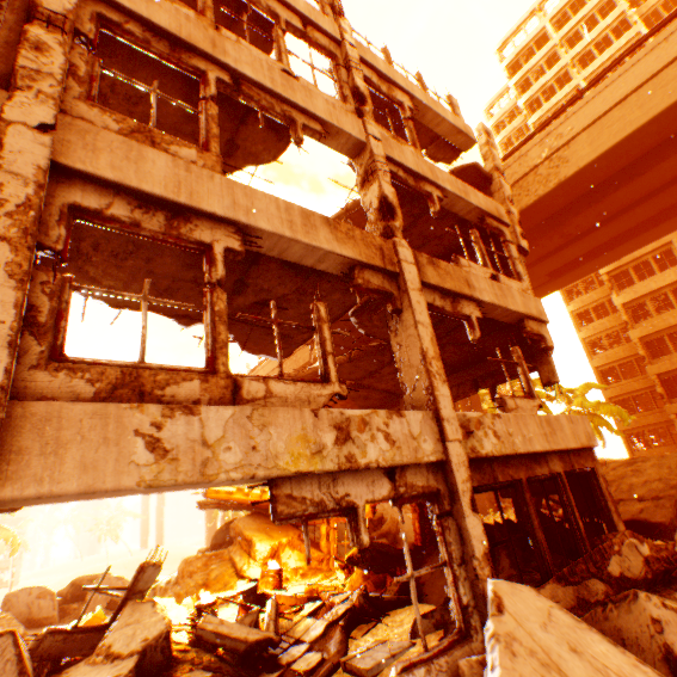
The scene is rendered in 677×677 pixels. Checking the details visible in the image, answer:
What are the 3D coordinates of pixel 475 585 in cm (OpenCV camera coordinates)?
(167, 301, 452)

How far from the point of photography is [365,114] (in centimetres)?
800

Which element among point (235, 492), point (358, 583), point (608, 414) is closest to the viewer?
point (358, 583)

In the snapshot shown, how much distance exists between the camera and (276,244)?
5189mm

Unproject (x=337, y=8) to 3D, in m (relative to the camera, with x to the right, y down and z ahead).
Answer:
(-0.02, -8.01, 9.60)

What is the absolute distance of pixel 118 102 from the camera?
253 inches

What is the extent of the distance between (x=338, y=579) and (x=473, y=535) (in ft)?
27.1

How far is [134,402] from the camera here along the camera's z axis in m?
3.28

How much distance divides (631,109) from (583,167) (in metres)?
2.55

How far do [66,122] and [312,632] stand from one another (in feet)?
28.1

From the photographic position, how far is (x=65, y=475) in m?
2.71

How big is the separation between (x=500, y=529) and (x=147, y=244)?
7932mm

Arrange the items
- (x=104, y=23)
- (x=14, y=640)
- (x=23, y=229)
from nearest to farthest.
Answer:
1. (x=23, y=229)
2. (x=104, y=23)
3. (x=14, y=640)

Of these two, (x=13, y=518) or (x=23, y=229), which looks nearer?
(x=23, y=229)

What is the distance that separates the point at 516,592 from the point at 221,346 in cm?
377

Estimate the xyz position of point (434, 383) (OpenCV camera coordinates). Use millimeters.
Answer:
(1398, 671, 5534)

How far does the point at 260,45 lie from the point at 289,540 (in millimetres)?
15645

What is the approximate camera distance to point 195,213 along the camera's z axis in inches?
176

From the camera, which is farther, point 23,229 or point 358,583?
point 358,583

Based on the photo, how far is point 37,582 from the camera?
5210 cm

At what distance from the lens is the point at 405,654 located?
565 cm

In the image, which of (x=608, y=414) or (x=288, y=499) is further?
(x=608, y=414)

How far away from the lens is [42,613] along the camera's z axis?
1273 centimetres
